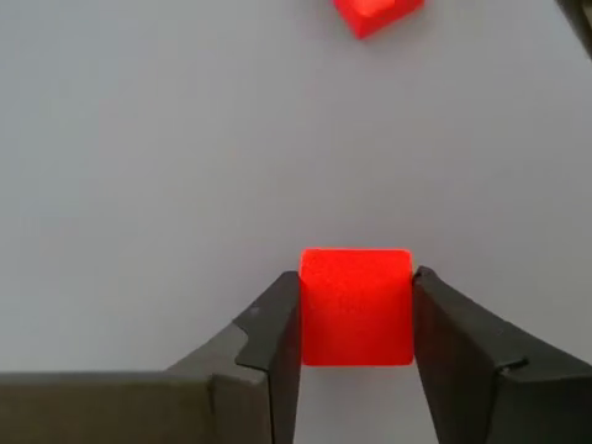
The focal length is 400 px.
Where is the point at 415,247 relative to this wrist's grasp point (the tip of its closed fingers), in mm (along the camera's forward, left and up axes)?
(15, -21, 12)

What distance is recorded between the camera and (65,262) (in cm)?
12.8

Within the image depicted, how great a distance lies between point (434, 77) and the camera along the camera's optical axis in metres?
0.135

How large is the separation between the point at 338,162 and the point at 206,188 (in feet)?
0.142

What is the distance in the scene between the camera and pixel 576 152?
0.418 feet

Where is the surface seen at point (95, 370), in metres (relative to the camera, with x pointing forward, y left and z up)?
(0.121, 0.059, -0.044)

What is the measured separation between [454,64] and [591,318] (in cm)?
9.4

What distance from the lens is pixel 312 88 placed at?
0.445 ft

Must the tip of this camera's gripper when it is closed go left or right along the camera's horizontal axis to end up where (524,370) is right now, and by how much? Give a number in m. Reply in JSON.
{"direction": "right", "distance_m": 0.017}

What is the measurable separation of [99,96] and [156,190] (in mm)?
39

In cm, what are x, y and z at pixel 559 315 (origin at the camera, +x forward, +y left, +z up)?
(11.8, -8.1, -2.9)

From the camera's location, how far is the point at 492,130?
130 millimetres

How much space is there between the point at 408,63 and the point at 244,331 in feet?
0.359

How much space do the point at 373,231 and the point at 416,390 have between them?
0.049 metres

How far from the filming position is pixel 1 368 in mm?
122

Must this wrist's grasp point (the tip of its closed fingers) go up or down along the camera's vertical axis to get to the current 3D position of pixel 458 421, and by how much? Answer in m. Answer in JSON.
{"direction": "down", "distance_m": 0.018}

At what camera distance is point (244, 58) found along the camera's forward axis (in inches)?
5.47

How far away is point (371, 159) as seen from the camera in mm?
130

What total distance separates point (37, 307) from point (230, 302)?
0.193 ft

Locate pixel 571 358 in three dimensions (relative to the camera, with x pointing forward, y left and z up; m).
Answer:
(0.060, -0.043, -0.021)

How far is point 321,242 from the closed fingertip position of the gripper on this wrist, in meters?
0.023

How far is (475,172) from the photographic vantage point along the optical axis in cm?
12.8
